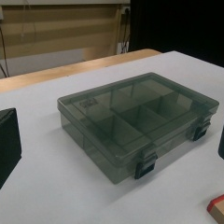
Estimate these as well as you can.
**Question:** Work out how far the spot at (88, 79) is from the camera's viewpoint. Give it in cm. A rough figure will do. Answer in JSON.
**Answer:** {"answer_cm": 44}

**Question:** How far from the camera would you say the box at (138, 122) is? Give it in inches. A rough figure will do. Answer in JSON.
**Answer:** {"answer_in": 10}

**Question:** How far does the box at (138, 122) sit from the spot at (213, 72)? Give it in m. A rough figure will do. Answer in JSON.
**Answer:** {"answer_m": 0.38}

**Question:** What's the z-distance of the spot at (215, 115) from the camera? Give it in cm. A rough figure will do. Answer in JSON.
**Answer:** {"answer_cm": 37}

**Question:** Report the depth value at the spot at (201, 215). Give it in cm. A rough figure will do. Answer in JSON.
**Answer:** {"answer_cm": 21}

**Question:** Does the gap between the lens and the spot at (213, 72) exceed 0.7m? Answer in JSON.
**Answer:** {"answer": false}

